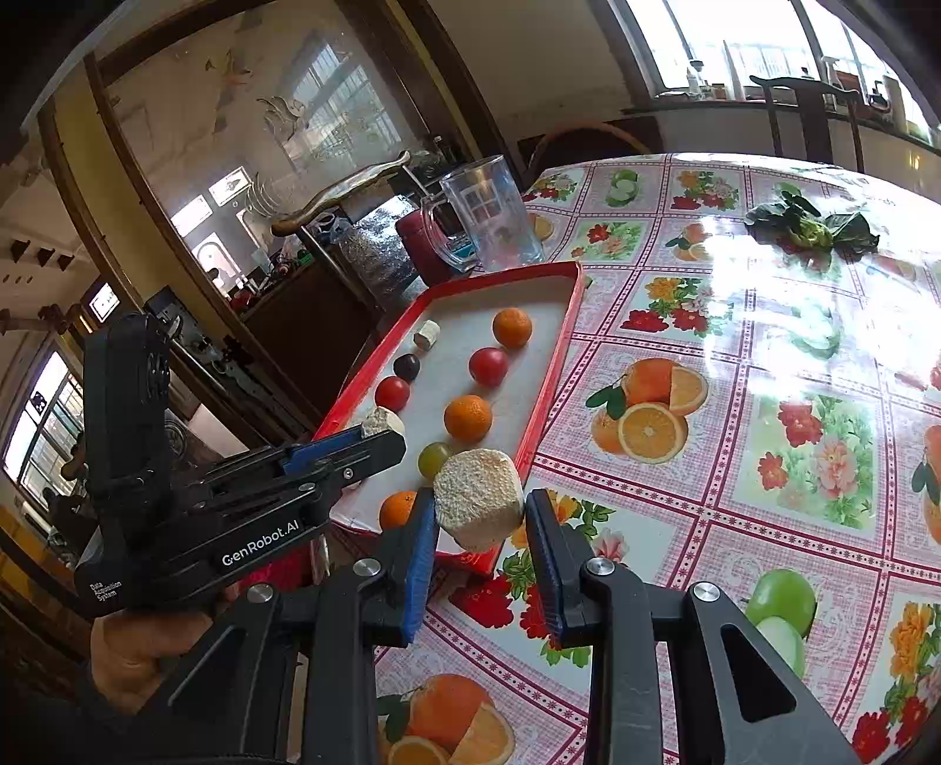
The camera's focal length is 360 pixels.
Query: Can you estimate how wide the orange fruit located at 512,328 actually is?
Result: 0.034 m
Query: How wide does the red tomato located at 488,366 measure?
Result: 0.031 m
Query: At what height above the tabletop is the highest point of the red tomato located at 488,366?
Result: 0.027 m
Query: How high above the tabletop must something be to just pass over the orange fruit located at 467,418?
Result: 0.029 m
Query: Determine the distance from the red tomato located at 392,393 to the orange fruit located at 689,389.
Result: 0.243 m
